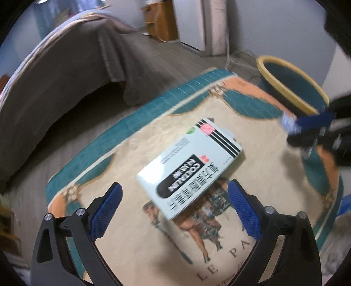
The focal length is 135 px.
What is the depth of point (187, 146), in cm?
16.8
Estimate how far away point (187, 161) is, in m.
0.159
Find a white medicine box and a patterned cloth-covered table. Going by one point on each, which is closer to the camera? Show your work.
White medicine box: at (191, 165), depth: about 15.6 cm
Patterned cloth-covered table: at (259, 114), depth: about 19.6 cm
Compare the depths: 15.6 < 19.6
Closer to the camera: white medicine box
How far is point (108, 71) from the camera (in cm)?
42.6
